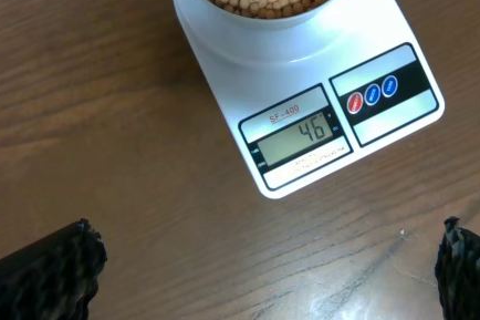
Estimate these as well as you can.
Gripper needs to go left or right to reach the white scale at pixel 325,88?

right

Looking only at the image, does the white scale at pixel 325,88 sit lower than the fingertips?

no

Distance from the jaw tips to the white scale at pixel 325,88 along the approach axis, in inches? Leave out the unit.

6.8

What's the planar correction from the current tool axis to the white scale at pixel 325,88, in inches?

right by 1.5 and down by 0.8

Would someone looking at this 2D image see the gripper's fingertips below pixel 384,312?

no

